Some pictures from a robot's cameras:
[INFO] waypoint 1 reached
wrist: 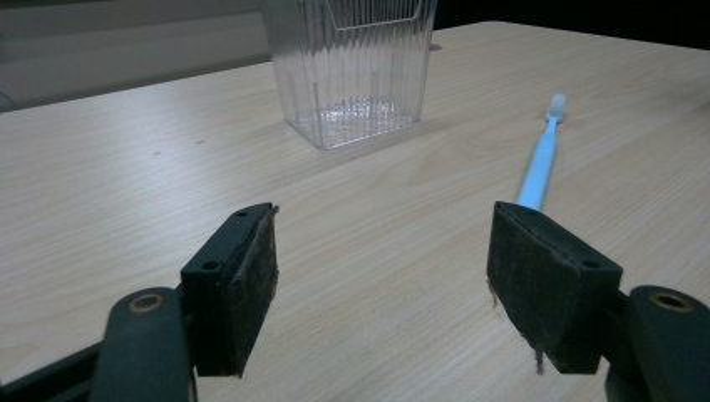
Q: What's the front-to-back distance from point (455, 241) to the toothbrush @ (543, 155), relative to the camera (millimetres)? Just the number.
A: 63
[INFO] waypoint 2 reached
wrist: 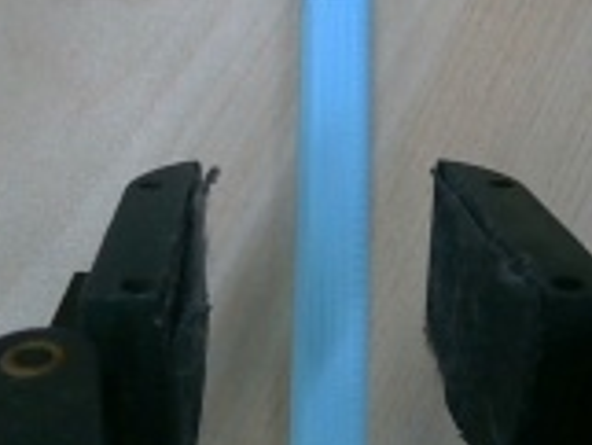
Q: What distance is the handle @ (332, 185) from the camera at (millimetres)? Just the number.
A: 131
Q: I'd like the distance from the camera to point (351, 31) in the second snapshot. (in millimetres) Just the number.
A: 134
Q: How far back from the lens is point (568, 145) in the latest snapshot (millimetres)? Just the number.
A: 141
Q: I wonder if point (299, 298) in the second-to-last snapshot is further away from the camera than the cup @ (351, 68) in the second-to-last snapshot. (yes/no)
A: no
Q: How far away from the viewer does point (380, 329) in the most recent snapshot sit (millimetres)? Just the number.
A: 134
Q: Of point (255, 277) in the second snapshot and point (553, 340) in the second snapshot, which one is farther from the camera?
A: point (255, 277) in the second snapshot
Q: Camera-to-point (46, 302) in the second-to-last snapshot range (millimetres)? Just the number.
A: 148
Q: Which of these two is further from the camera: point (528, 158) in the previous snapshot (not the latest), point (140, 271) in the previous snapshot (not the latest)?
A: point (528, 158) in the previous snapshot (not the latest)
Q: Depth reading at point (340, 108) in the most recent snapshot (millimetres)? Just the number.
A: 132
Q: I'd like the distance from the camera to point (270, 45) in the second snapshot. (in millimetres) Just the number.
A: 140
